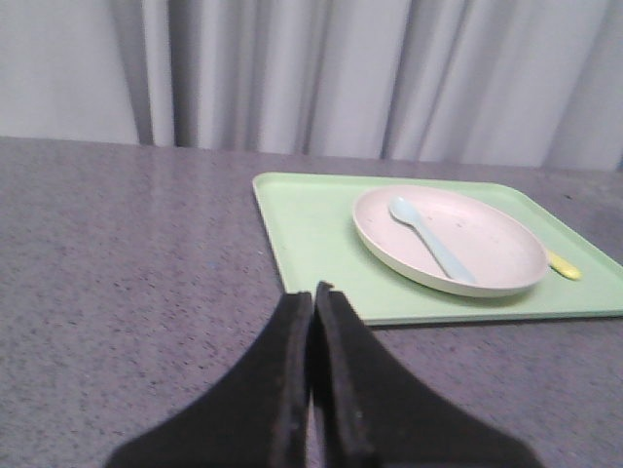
3D dist the point at column 178, row 300 to the point at column 161, row 123: 33.2 cm
distance from camera to the point at column 410, row 105: 71.9 cm
depth of the point at column 259, row 349: 8.9 cm
distance camera to the point at column 273, row 342: 9.2 cm
depth at the point at column 161, row 123: 63.5 cm
